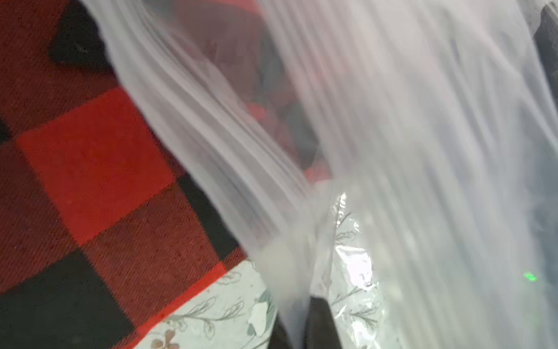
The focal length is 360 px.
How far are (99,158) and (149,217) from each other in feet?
0.086

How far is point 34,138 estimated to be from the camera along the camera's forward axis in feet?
0.405

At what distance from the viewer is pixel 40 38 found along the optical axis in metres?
0.121

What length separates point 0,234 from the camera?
0.395ft

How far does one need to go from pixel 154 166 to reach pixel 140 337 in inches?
2.32

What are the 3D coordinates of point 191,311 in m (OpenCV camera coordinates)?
(-0.039, 0.056, 0.175)

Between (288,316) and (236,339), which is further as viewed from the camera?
(236,339)

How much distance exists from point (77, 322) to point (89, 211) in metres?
0.035

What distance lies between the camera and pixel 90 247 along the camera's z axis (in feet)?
0.429

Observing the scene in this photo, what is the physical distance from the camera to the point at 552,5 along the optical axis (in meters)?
0.283

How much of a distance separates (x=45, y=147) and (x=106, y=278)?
4.6cm

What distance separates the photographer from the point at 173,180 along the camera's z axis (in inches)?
5.57

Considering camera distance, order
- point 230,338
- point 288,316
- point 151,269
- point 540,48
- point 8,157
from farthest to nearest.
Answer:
point 540,48, point 230,338, point 151,269, point 8,157, point 288,316

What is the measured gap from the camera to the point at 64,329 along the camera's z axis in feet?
0.436

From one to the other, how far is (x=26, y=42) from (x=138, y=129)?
0.043 m

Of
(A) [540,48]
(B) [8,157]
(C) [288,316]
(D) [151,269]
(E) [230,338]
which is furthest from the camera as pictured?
(A) [540,48]

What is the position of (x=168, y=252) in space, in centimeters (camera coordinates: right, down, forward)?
(-4.1, 2.6, 14.3)

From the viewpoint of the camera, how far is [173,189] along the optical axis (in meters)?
0.142

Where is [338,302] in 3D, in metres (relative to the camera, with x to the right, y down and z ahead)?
(0.033, 0.063, 0.203)

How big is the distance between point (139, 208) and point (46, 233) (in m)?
0.027

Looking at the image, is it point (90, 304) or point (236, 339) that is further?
point (236, 339)

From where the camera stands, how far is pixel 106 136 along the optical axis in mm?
130

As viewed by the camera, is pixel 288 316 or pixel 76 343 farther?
pixel 76 343
